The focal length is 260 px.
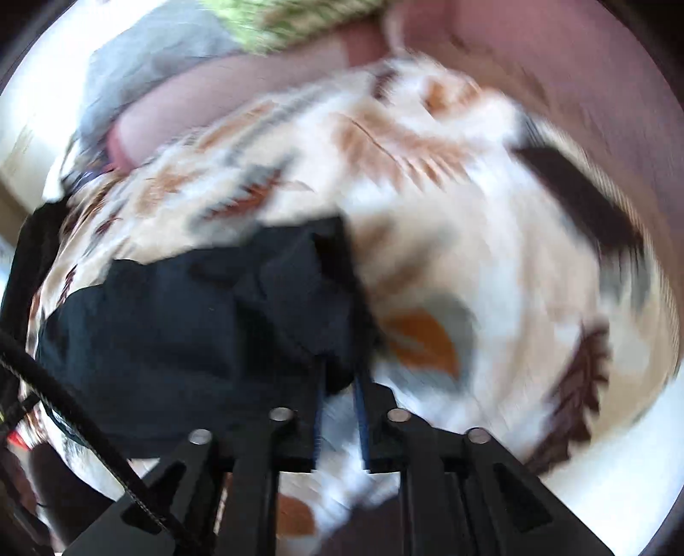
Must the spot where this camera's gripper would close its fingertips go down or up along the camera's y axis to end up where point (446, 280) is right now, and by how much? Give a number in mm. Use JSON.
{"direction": "up", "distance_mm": 45}

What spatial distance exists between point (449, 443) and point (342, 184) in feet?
0.683

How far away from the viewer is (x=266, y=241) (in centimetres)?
18.6

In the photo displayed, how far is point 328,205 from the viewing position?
207mm

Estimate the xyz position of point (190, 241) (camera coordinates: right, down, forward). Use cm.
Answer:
(-15.7, -5.6, 24.3)

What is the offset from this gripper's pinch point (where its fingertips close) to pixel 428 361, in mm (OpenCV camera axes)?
(48, 0, 4)

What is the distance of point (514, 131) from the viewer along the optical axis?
0.215 metres

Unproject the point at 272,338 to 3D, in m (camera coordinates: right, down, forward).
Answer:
(-0.037, 0.025, 0.144)

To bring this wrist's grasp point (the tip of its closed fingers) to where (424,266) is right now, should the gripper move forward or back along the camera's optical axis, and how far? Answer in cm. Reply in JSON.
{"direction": "forward", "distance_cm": 3.2}

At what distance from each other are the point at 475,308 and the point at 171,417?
0.213m

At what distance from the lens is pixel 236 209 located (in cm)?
24.6

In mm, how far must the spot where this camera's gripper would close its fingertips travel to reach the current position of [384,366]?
26

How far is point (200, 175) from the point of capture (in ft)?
1.015

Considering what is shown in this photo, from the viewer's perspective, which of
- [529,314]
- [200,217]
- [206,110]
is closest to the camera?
[529,314]

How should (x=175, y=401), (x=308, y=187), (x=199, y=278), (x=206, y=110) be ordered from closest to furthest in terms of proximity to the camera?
(x=175, y=401), (x=199, y=278), (x=308, y=187), (x=206, y=110)

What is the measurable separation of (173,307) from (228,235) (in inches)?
3.44

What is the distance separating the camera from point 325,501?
0.117 metres

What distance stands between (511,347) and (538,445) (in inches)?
2.43

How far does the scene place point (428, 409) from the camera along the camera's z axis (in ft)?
0.401

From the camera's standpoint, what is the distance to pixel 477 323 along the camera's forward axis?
0.441 feet

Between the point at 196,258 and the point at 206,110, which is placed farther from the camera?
the point at 206,110

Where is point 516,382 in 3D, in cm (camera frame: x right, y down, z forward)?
(9.7, 4.8, 11.3)

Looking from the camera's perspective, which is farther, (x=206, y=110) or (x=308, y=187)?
(x=206, y=110)

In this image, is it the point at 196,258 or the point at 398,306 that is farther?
the point at 196,258

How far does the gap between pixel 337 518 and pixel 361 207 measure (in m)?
0.217

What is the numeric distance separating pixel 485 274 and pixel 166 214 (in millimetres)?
364

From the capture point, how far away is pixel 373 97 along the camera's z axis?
11.95 inches
